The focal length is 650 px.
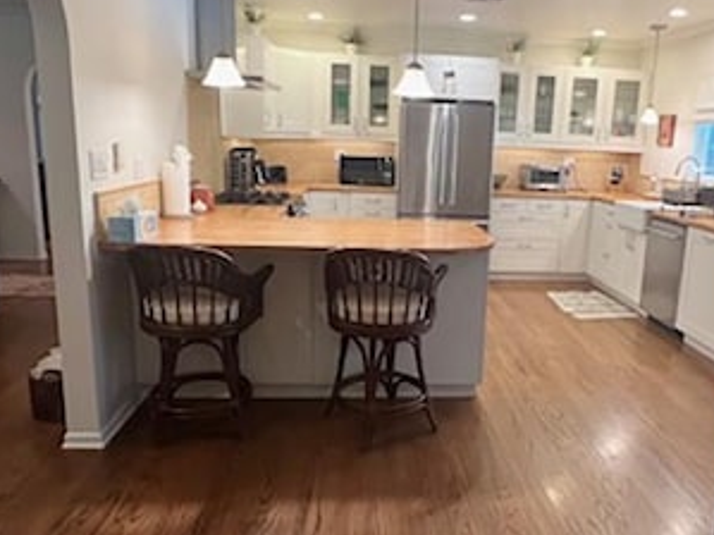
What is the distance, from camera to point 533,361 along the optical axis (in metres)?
4.11

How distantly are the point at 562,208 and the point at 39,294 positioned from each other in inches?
182

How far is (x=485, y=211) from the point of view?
19.2 ft

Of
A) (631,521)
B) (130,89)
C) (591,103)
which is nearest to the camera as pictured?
(631,521)

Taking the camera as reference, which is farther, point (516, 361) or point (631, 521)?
point (516, 361)

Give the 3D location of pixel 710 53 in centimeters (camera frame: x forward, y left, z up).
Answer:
(513, -297, 178)

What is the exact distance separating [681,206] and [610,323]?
3.54 ft

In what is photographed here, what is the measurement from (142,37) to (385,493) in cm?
260

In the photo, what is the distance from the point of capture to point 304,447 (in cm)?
300

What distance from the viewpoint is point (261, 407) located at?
3.45 metres

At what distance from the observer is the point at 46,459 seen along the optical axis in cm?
293

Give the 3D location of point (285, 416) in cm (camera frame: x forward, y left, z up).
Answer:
(333, 34, -75)

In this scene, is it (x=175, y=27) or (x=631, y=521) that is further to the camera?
(x=175, y=27)

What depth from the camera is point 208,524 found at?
244 cm

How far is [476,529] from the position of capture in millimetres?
2363

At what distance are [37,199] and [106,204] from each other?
3.77 meters

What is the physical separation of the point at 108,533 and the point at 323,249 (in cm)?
141

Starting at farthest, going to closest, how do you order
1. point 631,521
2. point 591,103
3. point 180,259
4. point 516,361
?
1. point 591,103
2. point 516,361
3. point 180,259
4. point 631,521

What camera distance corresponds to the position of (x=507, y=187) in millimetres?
6594

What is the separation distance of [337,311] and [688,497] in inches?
66.4

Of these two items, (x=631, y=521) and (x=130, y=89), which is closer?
(x=631, y=521)

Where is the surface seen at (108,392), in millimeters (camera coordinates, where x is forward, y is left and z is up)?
(3145, 1114, -578)

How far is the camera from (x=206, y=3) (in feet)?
14.6
